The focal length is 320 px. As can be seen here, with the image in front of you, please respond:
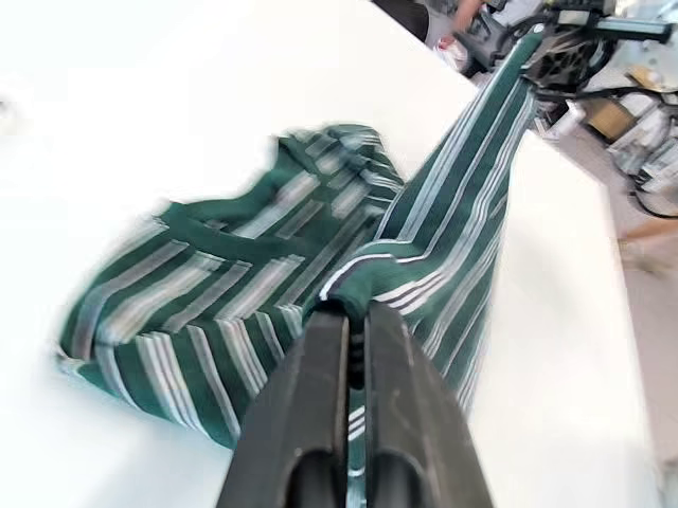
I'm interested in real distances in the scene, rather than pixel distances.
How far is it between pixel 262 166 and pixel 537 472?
1.074 feet

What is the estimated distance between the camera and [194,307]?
173 millimetres

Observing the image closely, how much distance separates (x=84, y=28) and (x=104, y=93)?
0.085 m

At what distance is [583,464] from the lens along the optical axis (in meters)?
0.266

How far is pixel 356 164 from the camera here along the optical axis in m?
0.314

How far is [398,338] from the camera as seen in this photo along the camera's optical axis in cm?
7.2

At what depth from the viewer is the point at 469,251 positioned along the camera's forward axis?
6.41 inches

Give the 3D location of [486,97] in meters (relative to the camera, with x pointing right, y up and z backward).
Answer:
(0.076, 0.097, -0.175)

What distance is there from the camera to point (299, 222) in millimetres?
243

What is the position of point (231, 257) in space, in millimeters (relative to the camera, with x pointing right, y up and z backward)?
(-71, 11, -198)

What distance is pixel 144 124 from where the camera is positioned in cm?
24.6

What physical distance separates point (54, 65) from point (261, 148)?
159 mm

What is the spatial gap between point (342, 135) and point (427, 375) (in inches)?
12.21

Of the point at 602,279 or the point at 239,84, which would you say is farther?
the point at 602,279

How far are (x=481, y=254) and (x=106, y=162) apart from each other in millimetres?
248

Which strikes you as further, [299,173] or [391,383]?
[299,173]

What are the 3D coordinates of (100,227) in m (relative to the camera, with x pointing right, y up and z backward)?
(-0.150, 0.030, -0.195)

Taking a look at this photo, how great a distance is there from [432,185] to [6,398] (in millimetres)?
224

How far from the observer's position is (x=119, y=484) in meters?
0.144

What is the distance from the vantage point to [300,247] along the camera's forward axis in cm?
22.7

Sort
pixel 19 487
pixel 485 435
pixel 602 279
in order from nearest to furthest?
pixel 19 487
pixel 485 435
pixel 602 279

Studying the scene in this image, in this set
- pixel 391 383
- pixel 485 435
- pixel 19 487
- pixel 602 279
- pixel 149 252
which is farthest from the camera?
pixel 602 279

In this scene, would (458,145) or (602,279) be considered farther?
(602,279)
